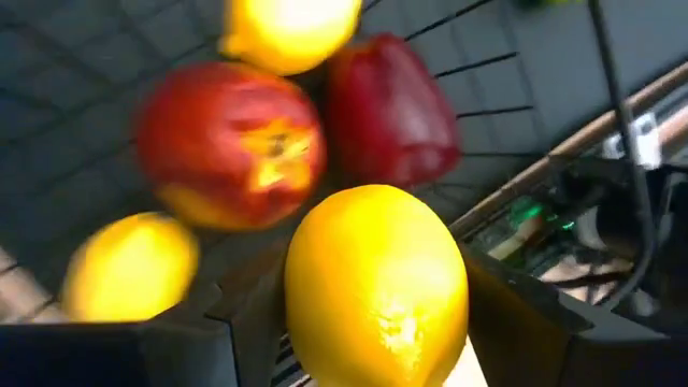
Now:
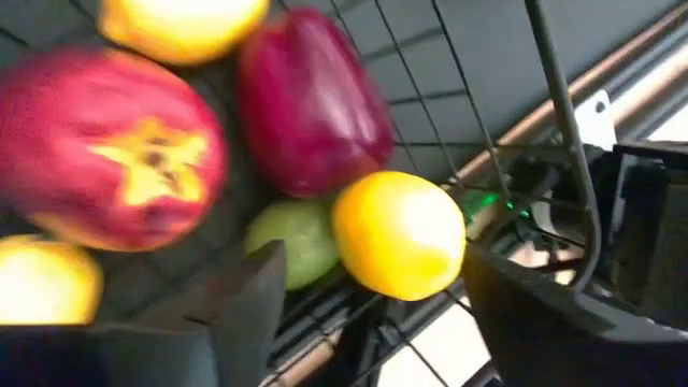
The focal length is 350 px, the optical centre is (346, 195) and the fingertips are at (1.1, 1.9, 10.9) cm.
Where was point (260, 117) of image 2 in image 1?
[348, 124]
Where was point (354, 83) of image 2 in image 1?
[430, 97]
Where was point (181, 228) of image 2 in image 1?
[290, 211]
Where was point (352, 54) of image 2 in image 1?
[427, 72]
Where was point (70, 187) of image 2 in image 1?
[216, 170]
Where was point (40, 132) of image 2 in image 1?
[200, 125]
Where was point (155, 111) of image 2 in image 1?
[282, 113]
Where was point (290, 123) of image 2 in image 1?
[375, 130]
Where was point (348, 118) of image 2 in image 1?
[425, 128]
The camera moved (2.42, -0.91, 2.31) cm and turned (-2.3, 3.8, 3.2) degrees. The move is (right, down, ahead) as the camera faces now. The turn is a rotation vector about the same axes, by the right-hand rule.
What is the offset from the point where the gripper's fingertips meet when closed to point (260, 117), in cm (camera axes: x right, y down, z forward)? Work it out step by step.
In image 1: (348, 124)
Lens distortion: small
Corrected for the turn = (348, 124) rotated by (2.3, -3.8, -3.2) degrees = (320, 110)
Disparity in x = 320 - 260 = 60 px
Pixels from centre = 320 - 346 = -26 px
Depth = (focal length · move right - pixels from centre · move ahead) / disparity = (350 · 2.42 - (-26) · 2.31) / 60 = (847 - (-60.06)) / 60 = 907.06 / 60 = 15.1 cm
Right of the camera = (x - centre x) · depth / focal length = (260 - 346) · 15.1 / 350 = -3.7 cm
Down from the camera = (y - centre y) · depth / focal length = (117 - 195) · 15.1 / 350 = -3.4 cm
From the fingertips = (right, down, depth) - fingertips = (-3.7, -3.4, 15.1) - (1.1, 1.9, 10.9) = (-4.8, -5.3, 4.2) cm
Between the fingers? no
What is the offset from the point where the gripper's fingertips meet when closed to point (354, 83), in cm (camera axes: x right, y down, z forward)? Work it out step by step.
In image 1: (430, 97)
Lens distortion: small
Corrected for the turn = (430, 97) rotated by (2.3, -3.8, -3.2) degrees = (401, 79)
Disparity in x = 401 - 354 = 47 px
Pixels from centre = 401 - 346 = 55 px
Depth = (focal length · move right - pixels from centre · move ahead) / disparity = (350 · 2.42 - 55 · 2.31) / 47 = (847 - 127.05) / 47 = 719.95 / 47 = 15.3 cm
Right of the camera = (x - centre x) · depth / focal length = (354 - 346) · 15.3 / 350 = 0.3 cm
Down from the camera = (y - centre y) · depth / focal length = (83 - 195) · 15.3 / 350 = -4.9 cm
From the fingertips = (right, down, depth) - fingertips = (0.3, -4.9, 15.3) - (1.1, 1.9, 10.9) = (-0.8, -6.8, 4.4) cm
Between the fingers? no
